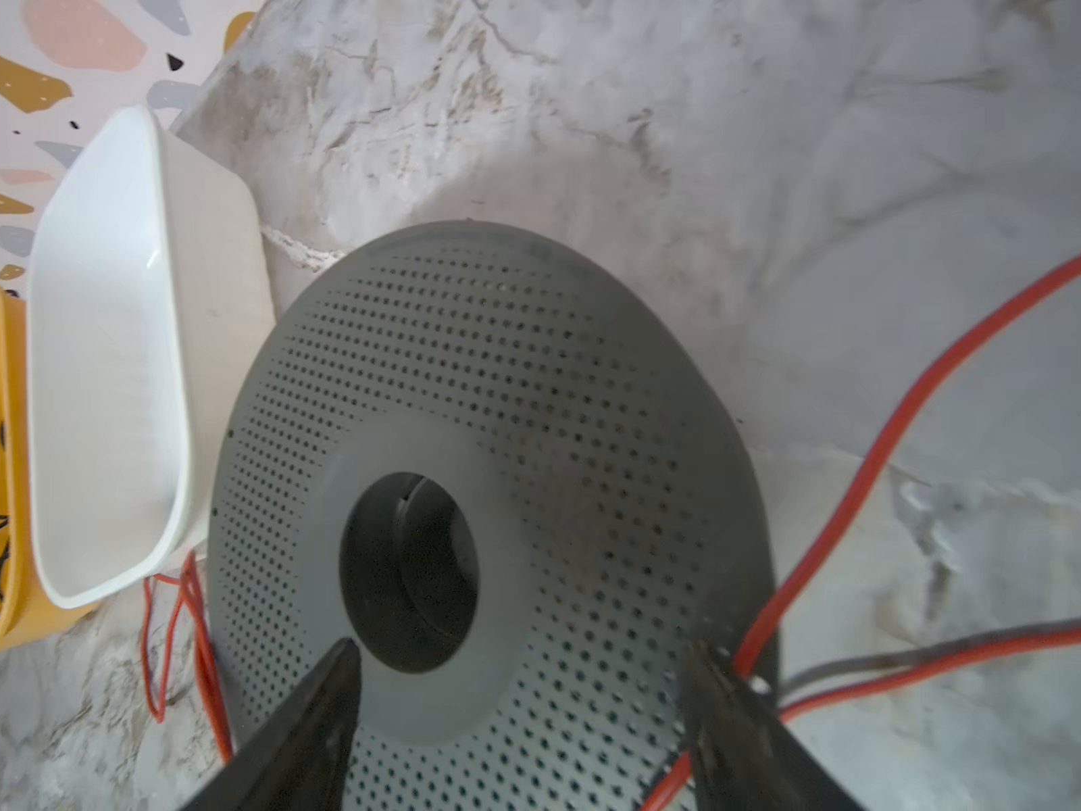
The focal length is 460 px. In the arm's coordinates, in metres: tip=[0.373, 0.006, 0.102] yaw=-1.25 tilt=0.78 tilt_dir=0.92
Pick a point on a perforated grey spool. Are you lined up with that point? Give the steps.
Perforated grey spool: pixel (465, 361)
Where the gripper would land if lowered vertically: (554, 631)
Gap right in the picture ≈ -0.026 m
Gap up in the picture ≈ 0.065 m
Picture right, in the arm's axes = (cos(yaw), sin(yaw)) = (cos(-1.25), sin(-1.25)) = (0.315, -0.949)
Picture up, in the arm's axes = (-sin(yaw), cos(yaw)) = (0.949, 0.315)
Move = gap right · picture right + gap up · picture up = -0.026 · (0.315, -0.949) + 0.065 · (0.949, 0.315) = (0.053, 0.045) m
Target = tip + move = (0.373, 0.006) + (0.053, 0.045) = (0.426, 0.051) m
Distance to move = √(0.053² + 0.045²) = 0.070 m
Lined up (within 0.02 m)? 0.070 ≥ 0.02, so no
